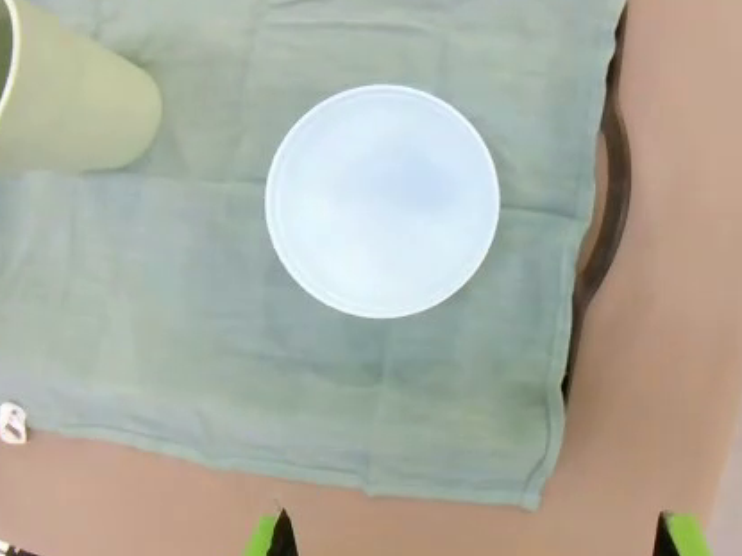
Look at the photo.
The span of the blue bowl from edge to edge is eleven centimetres.
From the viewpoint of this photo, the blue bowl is thirty-one centimetres away.
